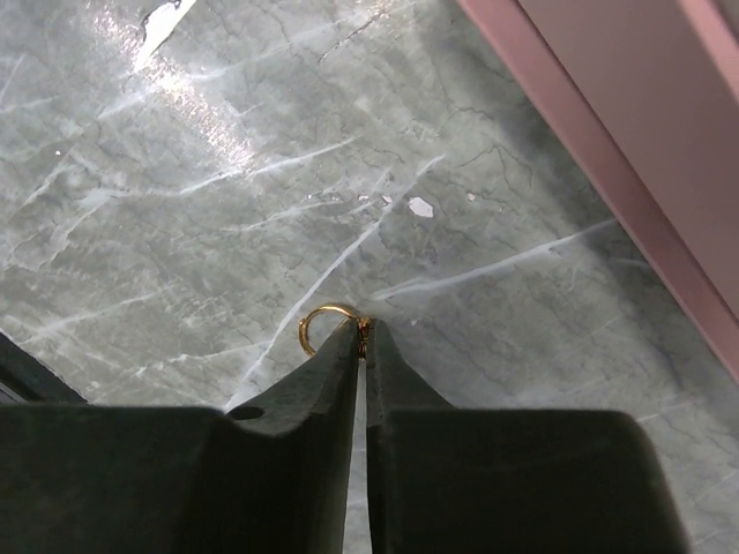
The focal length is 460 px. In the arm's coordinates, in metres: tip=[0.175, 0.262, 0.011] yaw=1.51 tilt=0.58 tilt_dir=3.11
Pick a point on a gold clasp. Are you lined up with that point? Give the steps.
Gold clasp: pixel (337, 308)
Where the gripper would land: (362, 328)
Gap right in the image ≈ -0.007 m
Gap up in the image ≈ 0.007 m
Image right, in the arm's axes = (cos(yaw), sin(yaw)) = (cos(1.51), sin(1.51)) = (0.061, 0.998)
Image up, in the arm's axes = (-sin(yaw), cos(yaw)) = (-0.998, 0.061)
Move = gap right × image right + gap up × image up = -0.007 × (0.061, 0.998) + 0.007 × (-0.998, 0.061) = (-0.007, -0.007) m
Target = tip + move = (0.175, 0.262) + (-0.007, -0.007) = (0.168, 0.255) m
Length of the move = √((-0.007)² + (-0.007)²) = 0.010 m
Lined up (within 0.02 m)? 0.010 < 0.02, so yes
